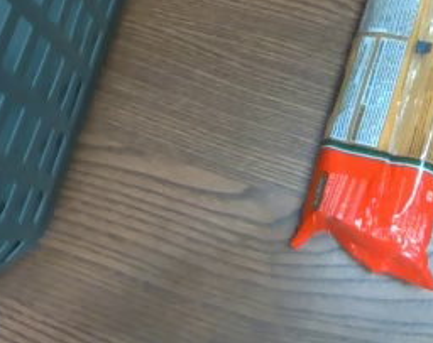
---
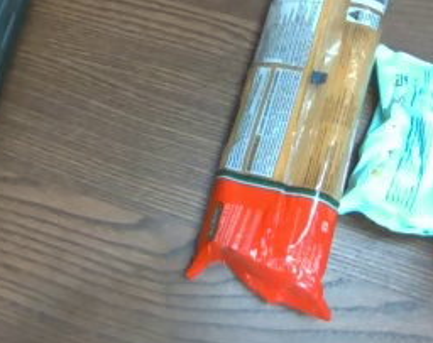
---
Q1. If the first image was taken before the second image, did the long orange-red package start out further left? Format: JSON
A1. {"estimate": "no"}

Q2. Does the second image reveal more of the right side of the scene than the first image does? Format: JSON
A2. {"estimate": "yes"}

